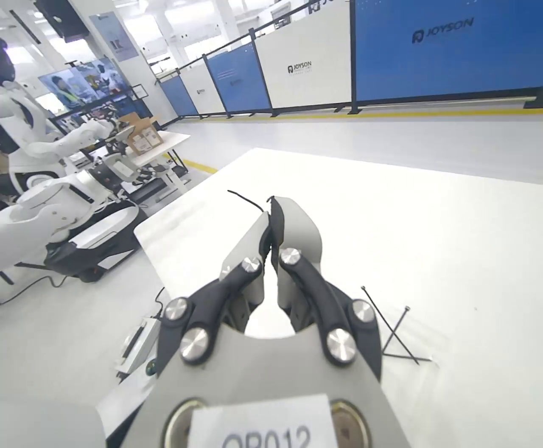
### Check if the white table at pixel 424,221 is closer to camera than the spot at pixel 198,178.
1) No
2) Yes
2

